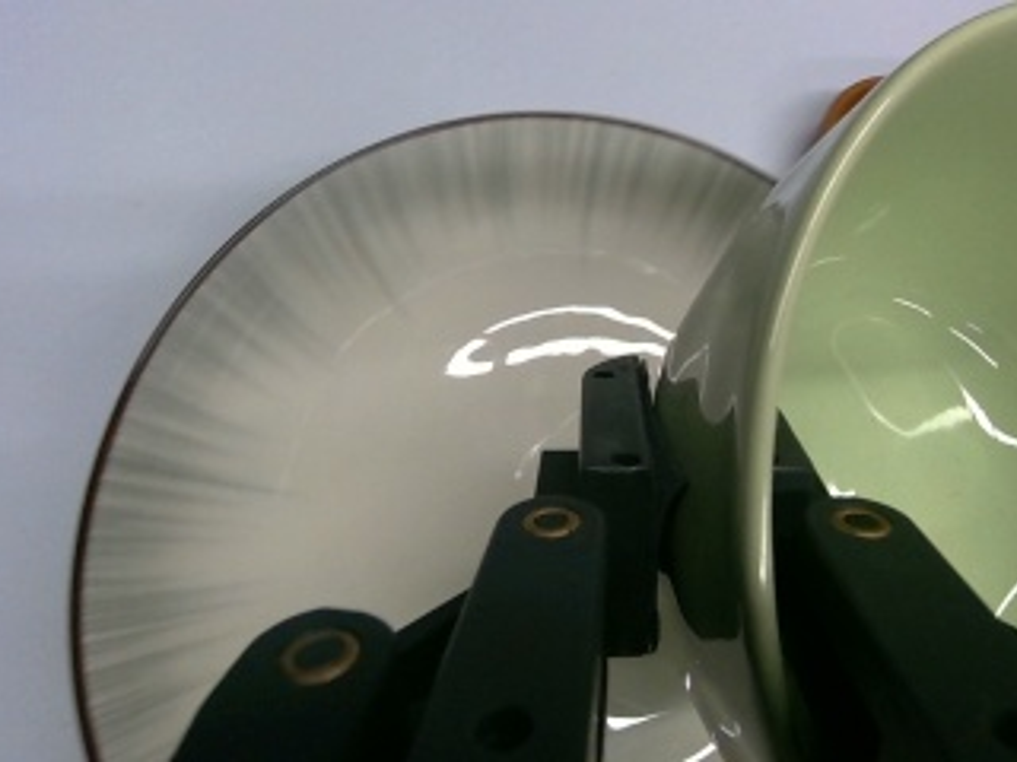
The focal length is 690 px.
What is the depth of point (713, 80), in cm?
20.5
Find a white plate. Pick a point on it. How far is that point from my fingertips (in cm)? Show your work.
Where the fingertips would meet: at (656, 427), depth ~ 11.4 cm
White plate: at (351, 398), depth ~ 14.6 cm
Forward = object depth - fingertip depth = 14.6 - 11.4 = 3.2 cm
Right of the fingertips ~ -6.2 cm
Down from the fingertips ~ -0.4 cm
Distance = sqrt(forward**2 + right**2 + down**2) = sqrt(3.2**2 + (-6.2)**2 + (-0.4)**2) = 7.0 cm
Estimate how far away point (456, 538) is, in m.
0.15
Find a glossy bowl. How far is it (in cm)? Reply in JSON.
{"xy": [983, 300], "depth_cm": 15.9}
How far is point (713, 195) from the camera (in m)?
0.17
